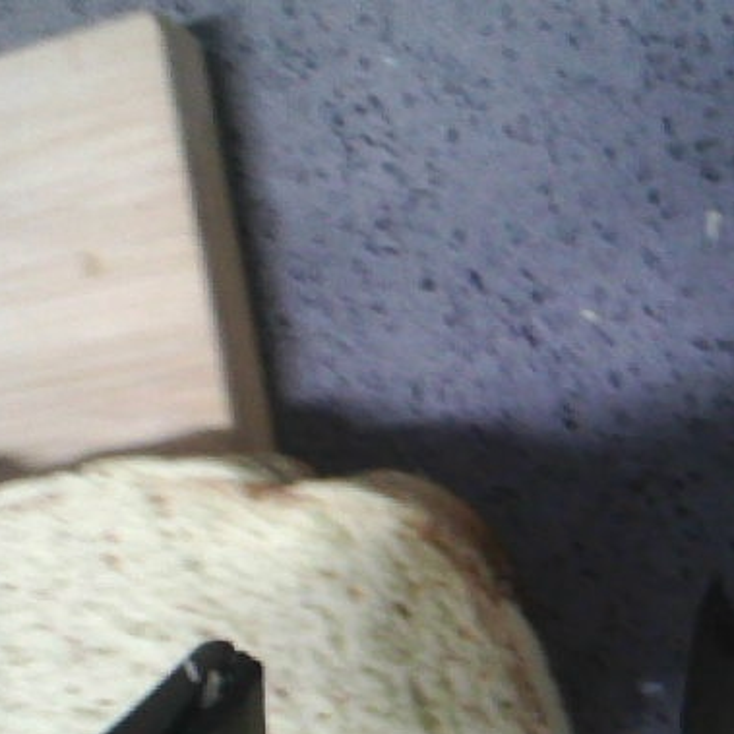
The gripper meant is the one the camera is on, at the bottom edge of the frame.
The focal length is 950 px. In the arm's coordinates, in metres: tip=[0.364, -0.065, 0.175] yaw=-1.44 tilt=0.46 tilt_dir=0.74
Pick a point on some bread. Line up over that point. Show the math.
Bread: at (14, 611)
Where the gripper would land: (523, 656)
Gap right in the image ≈ -0.089 m
Gap up in the image ≈ 0.006 m
Image right, in the arm's axes = (cos(yaw), sin(yaw)) = (cos(-1.44), sin(-1.44)) = (0.130, -0.991)
Image up, in the arm's axes = (-sin(yaw), cos(yaw)) = (0.991, 0.130)
Move = gap right × image right + gap up × image up = -0.089 × (0.130, -0.991) + 0.006 × (0.991, 0.130) = (-0.006, 0.089) m
Goal = tip + move = (0.364, -0.065) + (-0.006, 0.089) = (0.358, 0.024) m
Distance to move = √((-0.006)² + 0.089²) = 0.089 m
Already lined up (within 0.02 m)? 0.089 ≥ 0.02, so no
